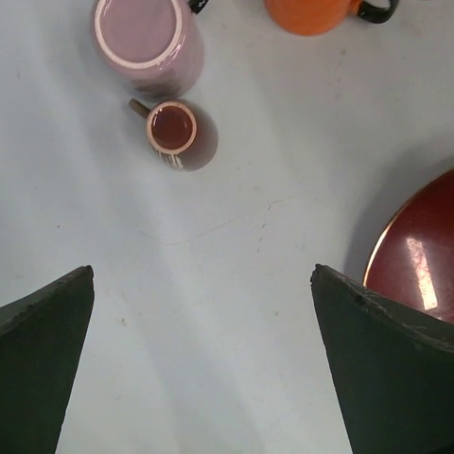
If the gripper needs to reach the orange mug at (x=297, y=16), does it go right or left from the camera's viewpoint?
Right

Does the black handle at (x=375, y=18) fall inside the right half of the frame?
Yes

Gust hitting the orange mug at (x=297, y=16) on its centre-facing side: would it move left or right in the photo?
Right

